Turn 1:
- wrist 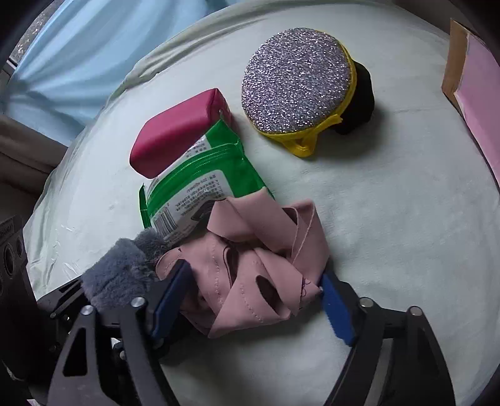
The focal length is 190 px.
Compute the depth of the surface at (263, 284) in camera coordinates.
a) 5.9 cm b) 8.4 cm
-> b
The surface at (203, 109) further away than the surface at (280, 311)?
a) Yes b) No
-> a
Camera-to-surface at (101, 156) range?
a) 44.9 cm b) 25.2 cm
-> b
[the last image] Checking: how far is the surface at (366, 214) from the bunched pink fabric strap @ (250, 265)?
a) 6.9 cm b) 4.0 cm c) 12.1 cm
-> a
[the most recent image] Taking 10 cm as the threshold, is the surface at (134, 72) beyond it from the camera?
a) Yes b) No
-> a
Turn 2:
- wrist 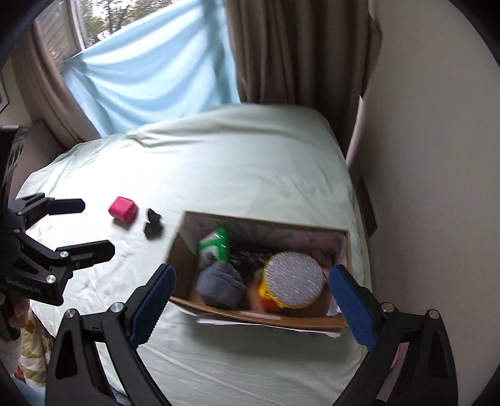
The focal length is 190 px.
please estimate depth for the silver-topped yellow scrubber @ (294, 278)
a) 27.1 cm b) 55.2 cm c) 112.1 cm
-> a
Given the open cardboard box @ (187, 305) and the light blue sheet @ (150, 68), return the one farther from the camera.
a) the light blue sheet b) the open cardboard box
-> a
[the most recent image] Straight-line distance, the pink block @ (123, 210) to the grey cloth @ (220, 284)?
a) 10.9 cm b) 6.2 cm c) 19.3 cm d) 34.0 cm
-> d
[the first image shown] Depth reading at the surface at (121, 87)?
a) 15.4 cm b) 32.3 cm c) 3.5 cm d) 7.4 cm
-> b
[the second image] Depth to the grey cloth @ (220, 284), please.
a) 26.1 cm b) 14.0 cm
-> a
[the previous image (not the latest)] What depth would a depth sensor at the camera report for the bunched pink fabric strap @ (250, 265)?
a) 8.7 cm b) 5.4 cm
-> a
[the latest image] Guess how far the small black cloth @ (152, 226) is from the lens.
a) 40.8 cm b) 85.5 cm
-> a
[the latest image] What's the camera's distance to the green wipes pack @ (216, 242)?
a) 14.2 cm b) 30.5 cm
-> b
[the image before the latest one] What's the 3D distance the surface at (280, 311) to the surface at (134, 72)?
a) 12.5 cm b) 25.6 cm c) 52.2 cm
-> c
